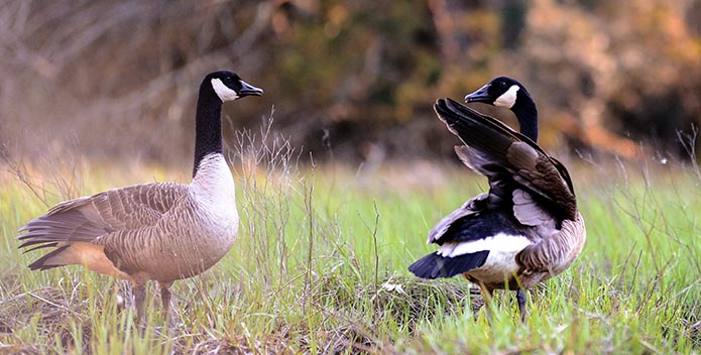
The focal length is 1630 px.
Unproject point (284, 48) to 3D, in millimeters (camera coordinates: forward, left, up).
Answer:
(32156, 1297, 2544)

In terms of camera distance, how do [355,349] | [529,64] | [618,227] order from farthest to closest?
[529,64], [618,227], [355,349]

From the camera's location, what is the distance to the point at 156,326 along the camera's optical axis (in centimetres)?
966

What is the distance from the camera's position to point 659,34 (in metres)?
39.2

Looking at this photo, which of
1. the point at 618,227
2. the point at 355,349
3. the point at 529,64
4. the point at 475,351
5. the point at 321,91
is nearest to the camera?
the point at 475,351

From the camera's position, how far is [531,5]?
3744 cm

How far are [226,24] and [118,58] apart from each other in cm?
241

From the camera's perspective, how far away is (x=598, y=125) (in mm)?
37750

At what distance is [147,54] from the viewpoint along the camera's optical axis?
3462 cm

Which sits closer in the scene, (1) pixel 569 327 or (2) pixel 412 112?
(1) pixel 569 327

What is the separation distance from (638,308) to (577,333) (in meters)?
2.42

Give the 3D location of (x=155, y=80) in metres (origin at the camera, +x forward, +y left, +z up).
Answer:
(33.28, 3.99, 1.99)

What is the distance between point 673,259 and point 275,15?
2257cm

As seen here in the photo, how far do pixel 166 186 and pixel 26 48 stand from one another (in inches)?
862

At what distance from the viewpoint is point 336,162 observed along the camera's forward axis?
30.6m

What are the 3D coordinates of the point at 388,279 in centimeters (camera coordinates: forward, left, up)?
(1085, -26, -68)

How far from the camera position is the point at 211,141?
10.4 meters

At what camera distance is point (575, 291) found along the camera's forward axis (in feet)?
33.9

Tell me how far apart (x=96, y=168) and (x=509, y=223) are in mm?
11582

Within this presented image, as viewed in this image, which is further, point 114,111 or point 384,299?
point 114,111

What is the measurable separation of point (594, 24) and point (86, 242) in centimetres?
3122

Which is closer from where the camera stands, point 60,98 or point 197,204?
point 197,204

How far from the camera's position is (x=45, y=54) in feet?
106
